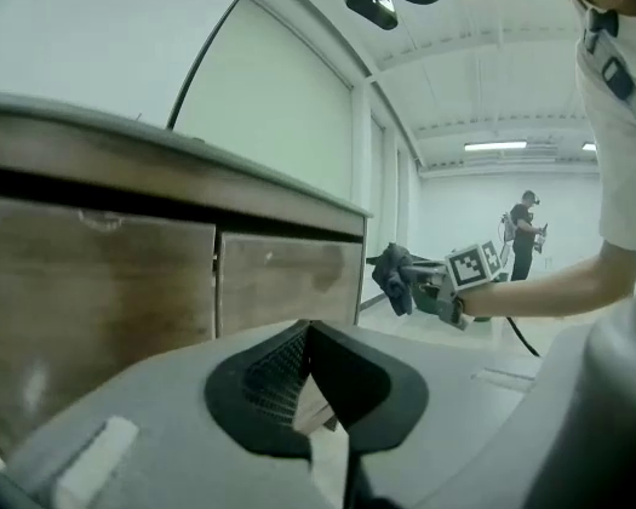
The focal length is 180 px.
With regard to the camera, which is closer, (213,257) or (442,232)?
(213,257)

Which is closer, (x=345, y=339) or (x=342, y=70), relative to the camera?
(x=345, y=339)

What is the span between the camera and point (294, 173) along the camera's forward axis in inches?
44.56

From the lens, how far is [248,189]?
0.21 metres

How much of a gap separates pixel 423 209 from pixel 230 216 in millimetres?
4494

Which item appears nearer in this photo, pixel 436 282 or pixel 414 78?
pixel 436 282

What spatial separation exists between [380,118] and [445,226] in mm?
2688

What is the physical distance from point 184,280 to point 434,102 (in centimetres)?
335.6

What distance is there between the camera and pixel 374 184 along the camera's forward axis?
2256 mm

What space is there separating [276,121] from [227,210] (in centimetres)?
109.6

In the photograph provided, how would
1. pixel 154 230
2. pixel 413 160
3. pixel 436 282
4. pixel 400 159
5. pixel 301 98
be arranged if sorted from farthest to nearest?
pixel 413 160 > pixel 400 159 > pixel 301 98 > pixel 436 282 > pixel 154 230

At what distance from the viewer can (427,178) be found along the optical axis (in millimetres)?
3704

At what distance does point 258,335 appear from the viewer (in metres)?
0.09

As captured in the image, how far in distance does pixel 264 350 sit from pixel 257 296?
0.592ft

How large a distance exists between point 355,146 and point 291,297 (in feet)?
6.07

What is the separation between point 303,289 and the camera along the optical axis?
0.32m

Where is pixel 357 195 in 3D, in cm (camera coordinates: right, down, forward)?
(38.6, -55.3, 166.2)

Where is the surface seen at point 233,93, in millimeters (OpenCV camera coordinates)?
(-450, -856, 695)

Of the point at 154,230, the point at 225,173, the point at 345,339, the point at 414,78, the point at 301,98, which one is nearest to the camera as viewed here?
the point at 345,339

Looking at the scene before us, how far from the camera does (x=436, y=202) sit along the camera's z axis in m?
3.63

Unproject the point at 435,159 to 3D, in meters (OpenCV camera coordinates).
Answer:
(2.664, -2.033, 3.375)

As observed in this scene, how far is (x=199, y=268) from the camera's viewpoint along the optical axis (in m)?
0.18

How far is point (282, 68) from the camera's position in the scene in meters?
0.89
